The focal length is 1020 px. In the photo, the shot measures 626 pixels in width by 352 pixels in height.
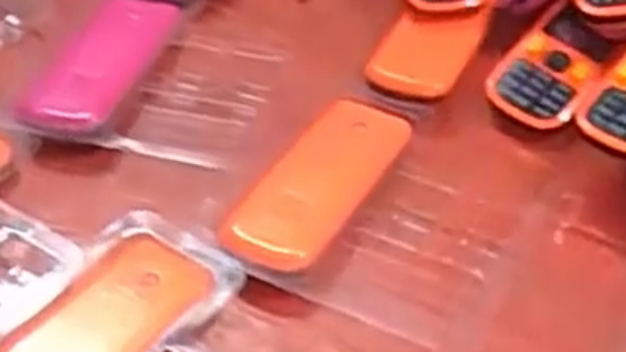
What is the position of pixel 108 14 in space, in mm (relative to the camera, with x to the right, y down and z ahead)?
(-108, -86, 549)

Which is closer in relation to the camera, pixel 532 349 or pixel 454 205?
pixel 532 349

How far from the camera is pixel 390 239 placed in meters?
0.431

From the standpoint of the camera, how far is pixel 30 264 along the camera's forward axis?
17.13 inches

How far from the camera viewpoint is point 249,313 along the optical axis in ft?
1.371

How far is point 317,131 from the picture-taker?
18.59 inches

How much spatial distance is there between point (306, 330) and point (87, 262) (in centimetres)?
9.6

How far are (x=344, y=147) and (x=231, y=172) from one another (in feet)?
0.170

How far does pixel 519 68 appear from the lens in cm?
47.5

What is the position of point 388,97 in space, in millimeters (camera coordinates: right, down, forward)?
(36, -37, 482)

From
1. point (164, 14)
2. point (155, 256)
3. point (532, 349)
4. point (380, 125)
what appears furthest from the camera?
point (164, 14)

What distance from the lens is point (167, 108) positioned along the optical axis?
0.492 m

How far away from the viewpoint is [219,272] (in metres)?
0.420

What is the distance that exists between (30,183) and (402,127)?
6.73 inches

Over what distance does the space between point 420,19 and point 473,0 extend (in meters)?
0.029

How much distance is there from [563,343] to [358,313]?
0.080 m

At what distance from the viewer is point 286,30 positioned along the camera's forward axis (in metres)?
0.549

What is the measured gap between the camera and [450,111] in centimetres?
48.1

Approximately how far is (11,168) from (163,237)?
9.3 centimetres

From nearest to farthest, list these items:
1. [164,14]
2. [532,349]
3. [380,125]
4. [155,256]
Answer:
[532,349]
[155,256]
[380,125]
[164,14]

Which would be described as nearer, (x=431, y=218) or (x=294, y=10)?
(x=431, y=218)

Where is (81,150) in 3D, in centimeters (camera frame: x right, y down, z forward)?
(-10.4, -1.2, 47.3)
